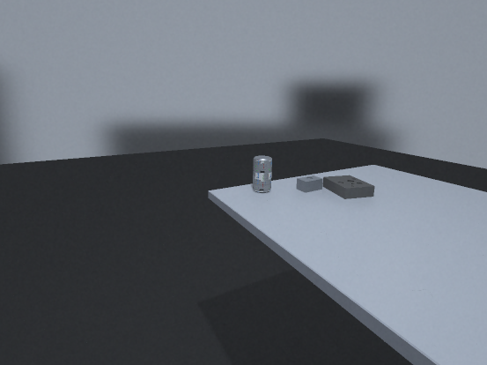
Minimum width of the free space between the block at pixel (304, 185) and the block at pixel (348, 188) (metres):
0.020 m
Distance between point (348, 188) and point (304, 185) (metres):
0.146 m
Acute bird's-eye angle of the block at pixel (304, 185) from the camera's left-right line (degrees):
32 degrees
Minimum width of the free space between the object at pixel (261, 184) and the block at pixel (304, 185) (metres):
0.098 m
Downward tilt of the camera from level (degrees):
17 degrees
